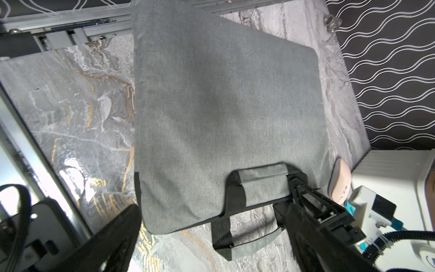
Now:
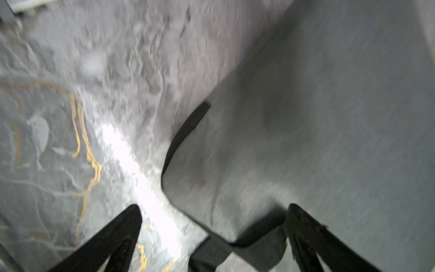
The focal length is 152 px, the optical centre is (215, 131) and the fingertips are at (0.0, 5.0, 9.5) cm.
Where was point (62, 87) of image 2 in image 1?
[122, 79]
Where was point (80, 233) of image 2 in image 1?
[127, 179]
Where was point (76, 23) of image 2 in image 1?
[132, 44]
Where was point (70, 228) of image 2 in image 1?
[119, 176]
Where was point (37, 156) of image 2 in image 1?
[102, 122]
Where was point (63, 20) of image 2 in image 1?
[125, 42]
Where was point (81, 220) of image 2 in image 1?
[128, 169]
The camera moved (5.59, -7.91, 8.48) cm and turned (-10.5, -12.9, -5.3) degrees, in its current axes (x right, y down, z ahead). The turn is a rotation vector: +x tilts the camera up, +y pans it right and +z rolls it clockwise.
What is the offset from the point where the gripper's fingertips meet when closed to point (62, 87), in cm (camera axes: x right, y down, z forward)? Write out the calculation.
Same point in image 1: (122, 79)
Lens distortion: small
With the camera's turn undone = (122, 79) rotated by (10.5, 12.9, 5.3) degrees = (165, 46)
Shift in x = 165 − 62 = 103 px
Pixels from centre = 165 − 215 = -50 px
Depth = (focal length × move right − pixels from centre × move ahead) / shift = (152 × 5.59 − (-50) × 8.48) / 103 = (849.68 − (-424)) / 103 = 1273.68 / 103 = 12.4 cm
Right of the camera ≈ -12.5 cm
Down from the camera ≈ -3.3 cm
Offset = (right, down, depth) − fingertips = (-12.5, -3.3, 12.4) − (0.0, 5.0, 9.5) = (-12.5, -8.3, 2.9) cm
If I closed now, would that point be between the fingertips? no
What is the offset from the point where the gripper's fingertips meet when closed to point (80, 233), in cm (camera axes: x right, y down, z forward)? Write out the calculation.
Same point in image 1: (127, 179)
Lens distortion: small
With the camera's turn undone = (127, 179) rotated by (10.5, 12.9, 5.3) degrees = (168, 141)
Shift in y = 141 − 233 = -92 px
Pixels from centre = 141 − 131 = 10 px
Depth = (focal length × move down − pixels from centre × move ahead) / shift = (152 × (-7.91) − 10 × 8.48) / (-92) = (-1202.32 − 84.8) / (-92) = -1287.12 / (-92) = 14.0 cm
Right of the camera ≈ -12.4 cm
Down from the camera ≈ 8.8 cm
Offset = (right, down, depth) − fingertips = (-12.4, 8.8, 14.0) − (0.0, 5.0, 9.5) = (-12.4, 3.8, 4.5) cm
If I closed now, would that point be between the fingertips? no
